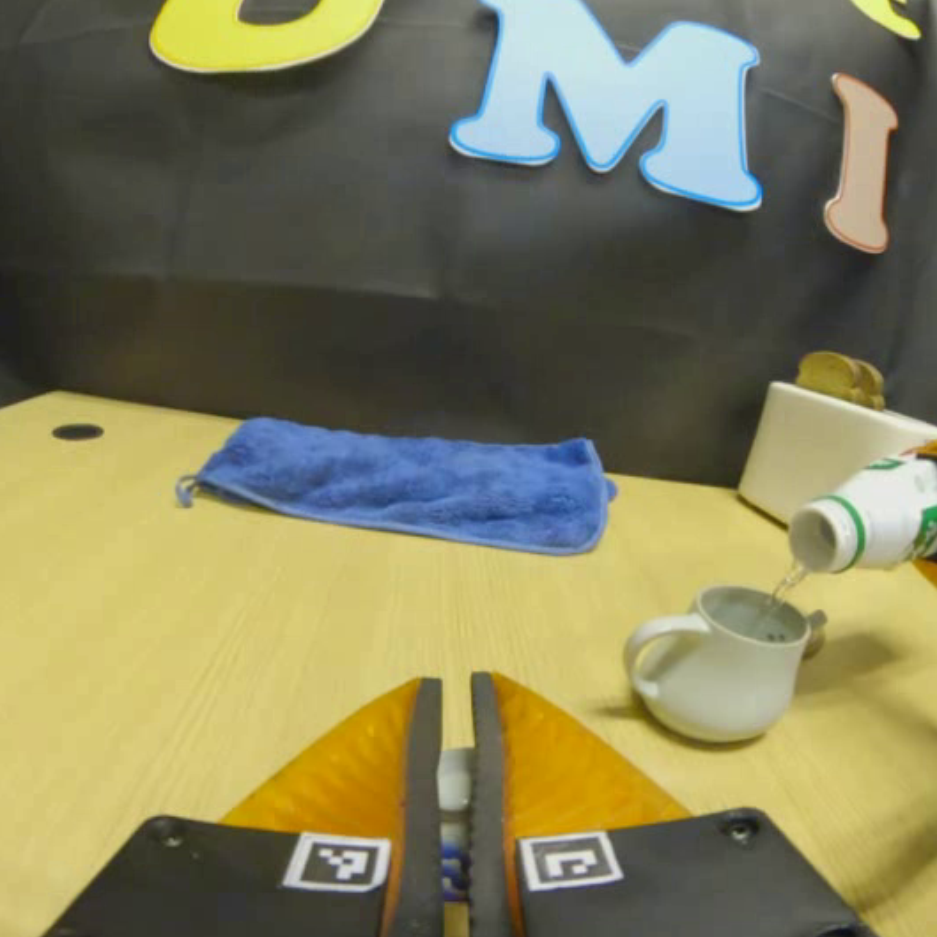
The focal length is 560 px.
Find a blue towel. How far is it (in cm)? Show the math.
Position in the image: (410, 487)
Edges: (197, 473), (609, 500)
Span in pixels = sqrt((609 - 197)**2 + (500 - 473)**2) = 413 px
Real span ~ 37.3 cm
Depth = focal length * real span / span in pixels = 560 * 37.3 / 413 = 50.6 cm
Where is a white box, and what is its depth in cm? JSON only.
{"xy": [826, 452], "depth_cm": 52.5}
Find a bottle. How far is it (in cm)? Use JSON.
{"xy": [893, 514], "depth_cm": 21.4}
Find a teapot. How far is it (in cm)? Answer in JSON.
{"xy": [720, 661], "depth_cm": 22.7}
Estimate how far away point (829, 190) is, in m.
0.58
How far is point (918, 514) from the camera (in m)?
0.21
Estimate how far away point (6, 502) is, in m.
0.35
